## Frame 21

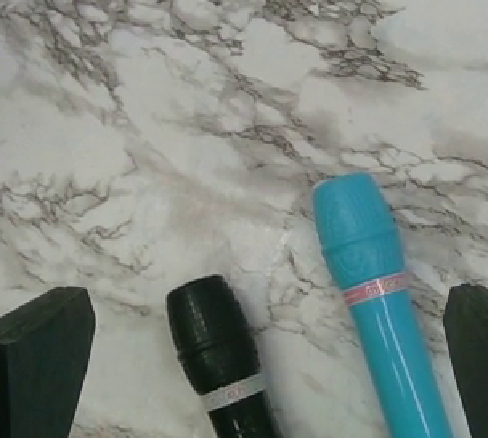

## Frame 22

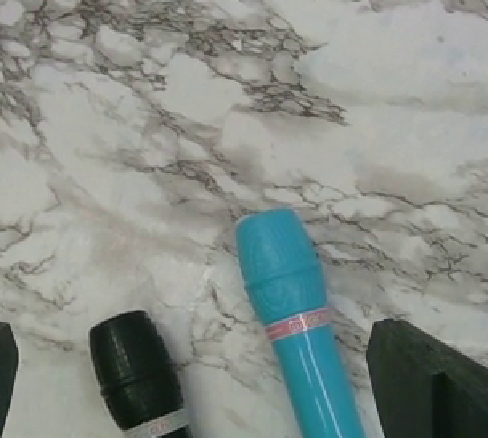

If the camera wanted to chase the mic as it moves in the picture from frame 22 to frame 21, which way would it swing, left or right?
right

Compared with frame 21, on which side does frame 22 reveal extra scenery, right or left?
right

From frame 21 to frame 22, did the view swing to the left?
no

